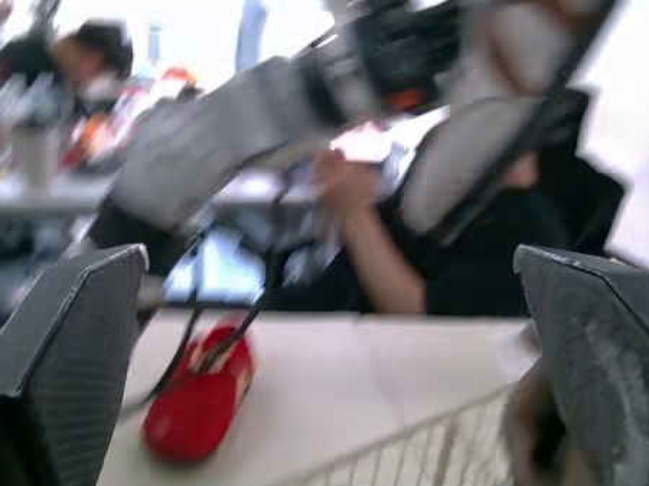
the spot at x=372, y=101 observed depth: 282 mm.
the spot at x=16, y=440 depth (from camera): 60 mm.
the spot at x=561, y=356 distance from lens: 90 mm.
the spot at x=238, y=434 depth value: 542 mm.
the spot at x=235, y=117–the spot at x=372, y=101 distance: 75 mm.
